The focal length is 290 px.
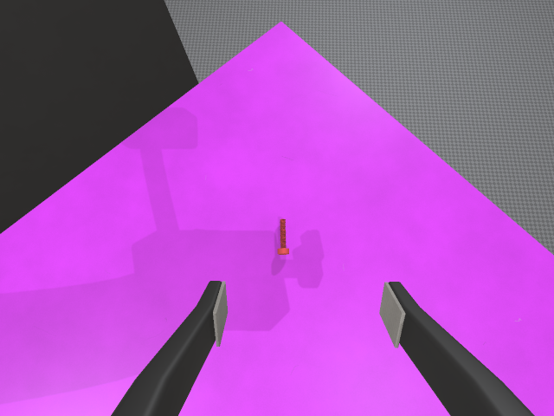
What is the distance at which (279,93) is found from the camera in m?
0.277

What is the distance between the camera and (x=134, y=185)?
0.838ft

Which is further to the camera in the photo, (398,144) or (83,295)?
(398,144)

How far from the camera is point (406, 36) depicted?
1.145m

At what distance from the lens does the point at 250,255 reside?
23.8 cm

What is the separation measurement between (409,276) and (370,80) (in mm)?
1051

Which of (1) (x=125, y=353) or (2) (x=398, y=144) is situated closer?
(1) (x=125, y=353)

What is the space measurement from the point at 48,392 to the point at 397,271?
0.928ft

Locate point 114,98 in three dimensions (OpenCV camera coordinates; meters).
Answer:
(-0.357, -0.241, 0.632)

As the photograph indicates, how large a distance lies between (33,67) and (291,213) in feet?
1.760

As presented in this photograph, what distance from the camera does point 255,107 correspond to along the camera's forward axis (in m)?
0.273

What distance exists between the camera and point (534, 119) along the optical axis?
1.045 meters

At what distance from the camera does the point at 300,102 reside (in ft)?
0.898

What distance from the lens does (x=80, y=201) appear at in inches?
9.95

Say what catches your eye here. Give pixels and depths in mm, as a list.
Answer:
- bolt [283,238]: 235 mm

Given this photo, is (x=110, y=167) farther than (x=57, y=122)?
No

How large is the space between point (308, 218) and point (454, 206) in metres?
0.126

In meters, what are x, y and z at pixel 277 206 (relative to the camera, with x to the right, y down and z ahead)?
(0.000, -0.001, 0.248)
